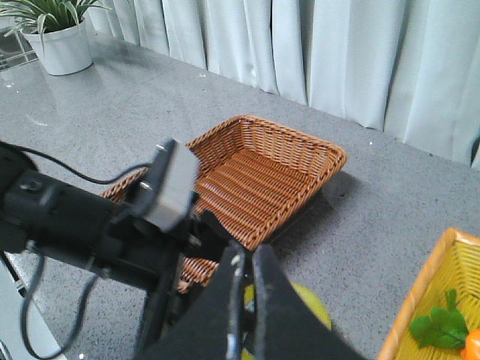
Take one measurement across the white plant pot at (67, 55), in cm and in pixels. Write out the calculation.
True size ≈ 12.7 cm
Edges: (54, 32), (60, 74)
Apparent size = sqrt((60 - 54)^2 + (74 - 32)^2) = 42 px
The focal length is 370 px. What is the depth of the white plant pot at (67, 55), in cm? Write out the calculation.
Depth = focal length * true size / apparent size = 370 * 12.7 / 42 = 111.9 cm
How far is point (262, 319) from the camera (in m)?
0.074
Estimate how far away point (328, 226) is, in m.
0.536
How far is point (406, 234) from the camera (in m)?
0.511
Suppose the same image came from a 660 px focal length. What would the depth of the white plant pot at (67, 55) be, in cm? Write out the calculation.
Depth = focal length * true size / apparent size = 660 * 12.7 / 42 = 199.6 cm
